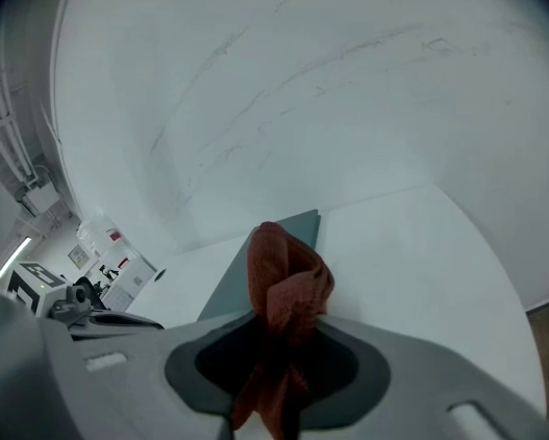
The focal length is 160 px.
<question>For this image, is the cloth less than 4 cm away from the camera?</question>
<answer>No</answer>
